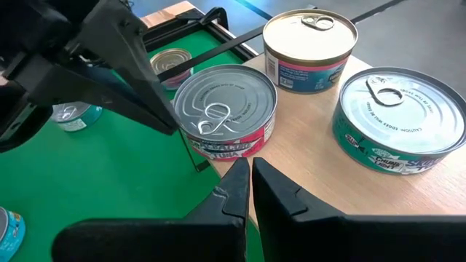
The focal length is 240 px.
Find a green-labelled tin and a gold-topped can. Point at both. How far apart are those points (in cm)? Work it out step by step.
Green-labelled tin: at (398, 116), depth: about 16.9 cm
Gold-topped can: at (309, 35), depth: about 22.3 cm
Difference across the image: about 9.2 cm
Depth difference = 22.3 - 16.9 = 5.4 cm
Distance = sqrt(difference across the image^2 + depth difference^2) = sqrt(9.2^2 + 5.4^2) = 10.7 cm
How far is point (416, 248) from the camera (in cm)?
3.6
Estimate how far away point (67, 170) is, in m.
0.382
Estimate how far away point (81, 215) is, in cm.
33.4
